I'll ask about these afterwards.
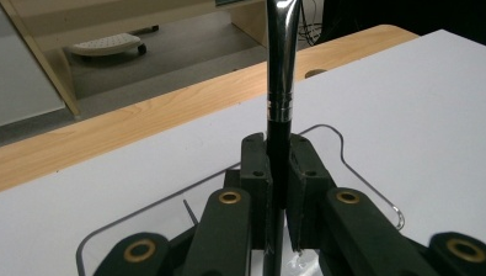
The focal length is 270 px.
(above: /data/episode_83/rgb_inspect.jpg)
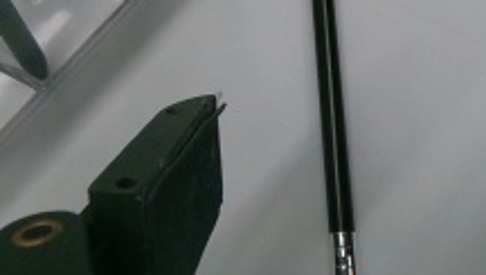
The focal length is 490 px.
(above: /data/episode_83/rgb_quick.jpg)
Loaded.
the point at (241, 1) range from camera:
6 inches
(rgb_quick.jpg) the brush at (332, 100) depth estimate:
6 inches
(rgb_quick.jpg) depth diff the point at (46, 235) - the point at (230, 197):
-3 inches
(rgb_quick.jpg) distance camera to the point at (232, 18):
6 inches
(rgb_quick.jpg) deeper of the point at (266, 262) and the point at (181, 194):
The point at (266, 262)
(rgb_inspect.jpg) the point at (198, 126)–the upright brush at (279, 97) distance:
9 inches
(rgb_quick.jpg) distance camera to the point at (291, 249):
6 inches
